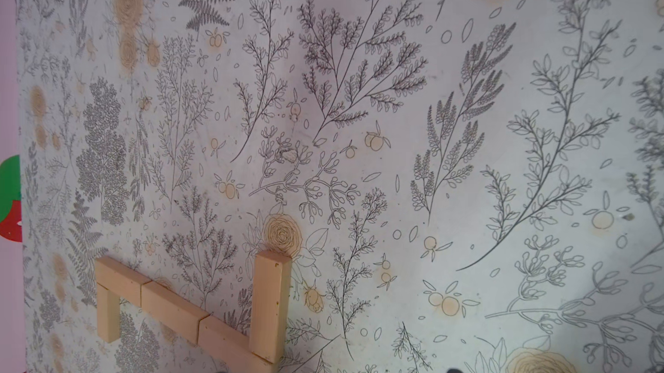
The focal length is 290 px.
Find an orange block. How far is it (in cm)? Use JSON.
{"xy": [225, 344], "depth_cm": 28.0}
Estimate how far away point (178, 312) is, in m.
0.304
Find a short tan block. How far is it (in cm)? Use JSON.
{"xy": [107, 299], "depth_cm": 36.3}
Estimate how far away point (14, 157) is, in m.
0.434
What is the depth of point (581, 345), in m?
0.169
